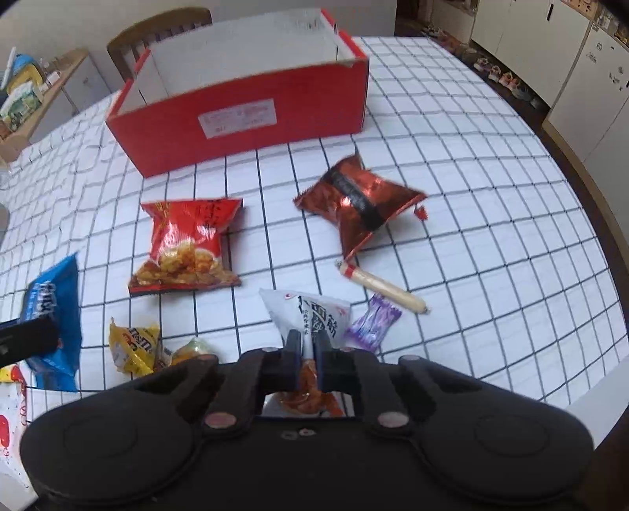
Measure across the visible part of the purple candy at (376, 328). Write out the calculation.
Real size ≈ 2.6 cm
Endpoints: (359, 318), (386, 334)
Size in the image = sqrt((386 - 359)^2 + (334 - 318)^2) = 31 px
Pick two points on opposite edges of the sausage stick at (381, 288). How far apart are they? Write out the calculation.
Real size ≈ 8.7 cm
Endpoints: (338, 266), (427, 311)
Size in the image = sqrt((427 - 338)^2 + (311 - 266)^2) = 100 px
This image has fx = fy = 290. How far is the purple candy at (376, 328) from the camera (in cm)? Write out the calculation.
Depth = focal length * real size / size in the image = 290 * 2.6 / 31 = 24.3 cm
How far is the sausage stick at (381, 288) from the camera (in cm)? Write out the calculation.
Depth = focal length * real size / size in the image = 290 * 8.7 / 100 = 25.2 cm
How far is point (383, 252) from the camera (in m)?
0.263
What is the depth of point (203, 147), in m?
0.298
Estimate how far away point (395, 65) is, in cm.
39.8
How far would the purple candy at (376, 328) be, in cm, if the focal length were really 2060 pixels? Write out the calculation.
Depth = focal length * real size / size in the image = 2060 * 2.6 / 31 = 172.8 cm
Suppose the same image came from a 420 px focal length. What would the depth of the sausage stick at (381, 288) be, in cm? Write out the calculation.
Depth = focal length * real size / size in the image = 420 * 8.7 / 100 = 36.5 cm
